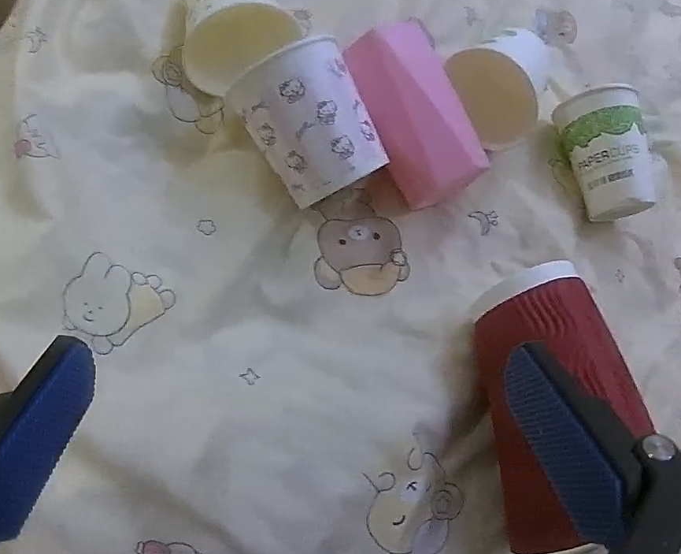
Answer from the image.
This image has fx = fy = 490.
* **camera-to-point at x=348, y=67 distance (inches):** 9.9
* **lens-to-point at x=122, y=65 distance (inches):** 9.5
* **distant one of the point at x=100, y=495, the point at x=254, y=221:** point at x=254, y=221
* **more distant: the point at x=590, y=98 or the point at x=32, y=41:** point at x=590, y=98
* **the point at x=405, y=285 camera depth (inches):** 10.3
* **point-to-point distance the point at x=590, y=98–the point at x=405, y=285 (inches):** 7.4
